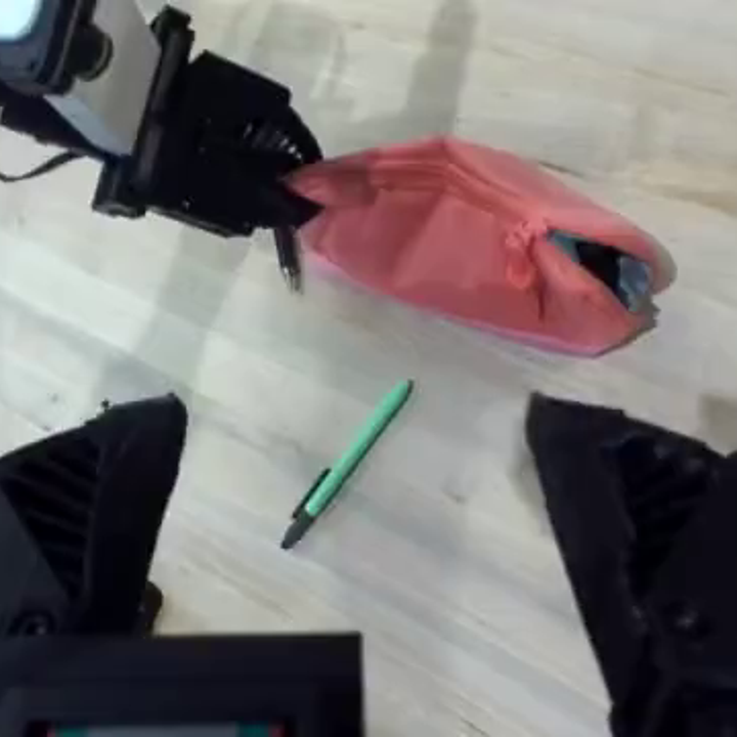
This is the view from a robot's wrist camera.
(1) At what distance from the camera does the bag appear? Report lengths in cm. Digits only.
Solution: 41.1
(2) How far back from the lens is the green pen? Report lengths in cm. Digits only.
Solution: 50.0
(3) Next: overall length of the bag. Report lengths in cm. Digits only.
Solution: 20.8
(4) Jaw opening for the bag? Report lengths in cm. Digits only.
Solution: 9.1
